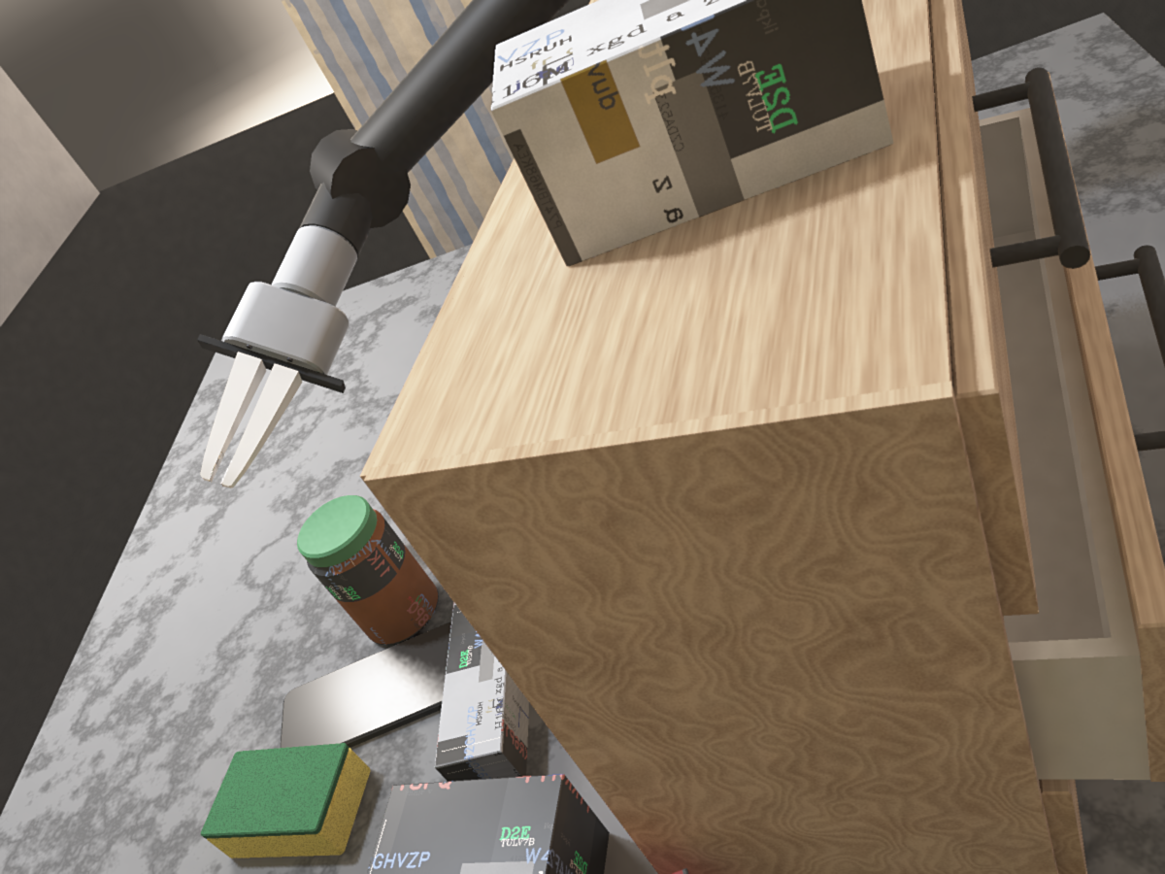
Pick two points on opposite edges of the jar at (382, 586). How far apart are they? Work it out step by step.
Physical size ~ 12.4 cm
Edge pixels: (317, 510), (420, 629)
Size in pixels = sqrt((420 - 317)**2 + (629 - 510)**2) = 157 px
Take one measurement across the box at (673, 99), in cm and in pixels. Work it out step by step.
Physical size ~ 13.5 cm
Edge pixels: (515, 159), (867, 26)
Size in pixels = sqrt((867 - 515)**2 + (159 - 26)**2) = 376 px
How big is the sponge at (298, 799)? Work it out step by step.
Physical size ~ 10.6 cm
Edge pixels: (214, 802), (360, 798)
Size in pixels = sqrt((360 - 214)**2 + (802 - 798)**2) = 146 px
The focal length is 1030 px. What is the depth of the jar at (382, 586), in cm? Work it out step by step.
Distance = focal length * physical size / size in pixels = 1030 * 12.4 / 157 = 81.4 cm
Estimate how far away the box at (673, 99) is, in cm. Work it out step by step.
Distance = focal length * physical size / size in pixels = 1030 * 13.5 / 376 = 37.0 cm
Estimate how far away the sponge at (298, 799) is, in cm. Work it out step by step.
Distance = focal length * physical size / size in pixels = 1030 * 10.6 / 146 = 74.8 cm
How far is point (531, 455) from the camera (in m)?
0.34
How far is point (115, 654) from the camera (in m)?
0.96
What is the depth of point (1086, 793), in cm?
54.1
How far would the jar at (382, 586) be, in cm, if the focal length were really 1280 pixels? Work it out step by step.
Distance = focal length * physical size / size in pixels = 1280 * 12.4 / 157 = 101.1 cm
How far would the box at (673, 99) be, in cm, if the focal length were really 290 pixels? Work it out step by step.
Distance = focal length * physical size / size in pixels = 290 * 13.5 / 376 = 10.4 cm
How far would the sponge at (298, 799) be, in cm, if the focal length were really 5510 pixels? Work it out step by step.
Distance = focal length * physical size / size in pixels = 5510 * 10.6 / 146 = 400.0 cm
